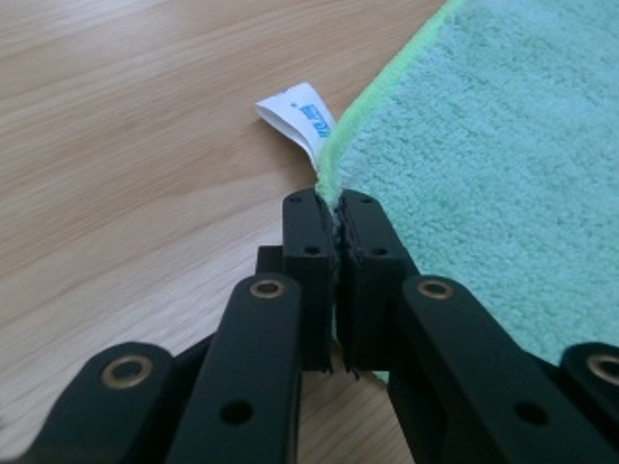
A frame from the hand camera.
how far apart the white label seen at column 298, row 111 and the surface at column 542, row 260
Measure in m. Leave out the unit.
0.075
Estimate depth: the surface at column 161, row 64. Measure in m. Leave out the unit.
0.131
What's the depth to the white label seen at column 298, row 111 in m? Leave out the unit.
0.113
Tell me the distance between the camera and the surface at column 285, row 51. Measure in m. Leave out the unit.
0.143
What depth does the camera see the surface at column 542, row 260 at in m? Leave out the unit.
0.110
